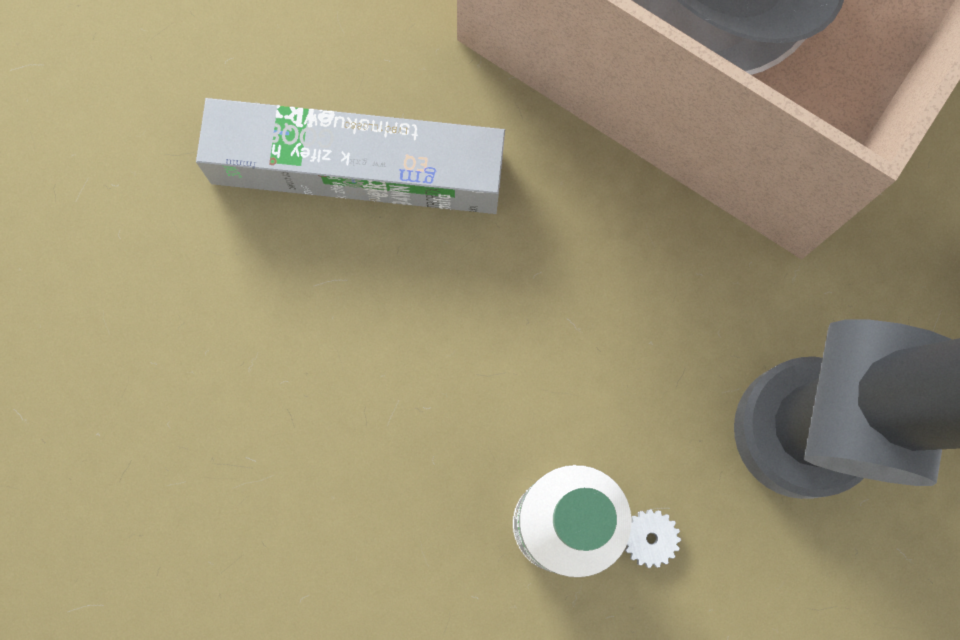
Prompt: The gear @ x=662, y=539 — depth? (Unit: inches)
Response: 28.8

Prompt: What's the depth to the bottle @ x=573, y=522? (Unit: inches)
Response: 23.1

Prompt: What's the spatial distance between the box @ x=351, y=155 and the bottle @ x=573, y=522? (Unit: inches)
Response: 10.6

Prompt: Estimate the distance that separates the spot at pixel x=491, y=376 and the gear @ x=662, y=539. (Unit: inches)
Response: 5.6

